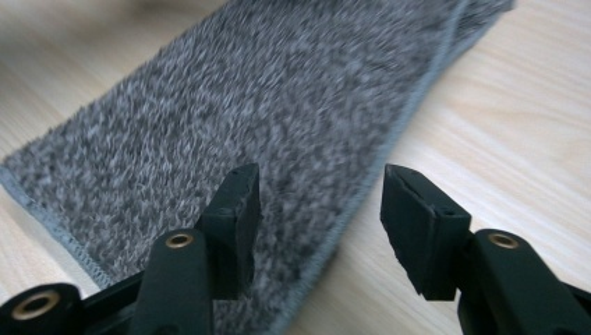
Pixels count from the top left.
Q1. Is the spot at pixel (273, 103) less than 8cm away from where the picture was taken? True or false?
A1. False

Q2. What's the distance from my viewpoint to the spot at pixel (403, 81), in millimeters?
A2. The depth is 167mm.

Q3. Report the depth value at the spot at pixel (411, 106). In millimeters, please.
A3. Approximately 159mm.

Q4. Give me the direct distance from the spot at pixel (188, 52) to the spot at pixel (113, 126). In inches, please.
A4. 2.4in

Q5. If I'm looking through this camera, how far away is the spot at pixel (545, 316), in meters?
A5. 0.046m.

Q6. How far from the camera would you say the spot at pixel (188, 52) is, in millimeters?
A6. 179mm from the camera.

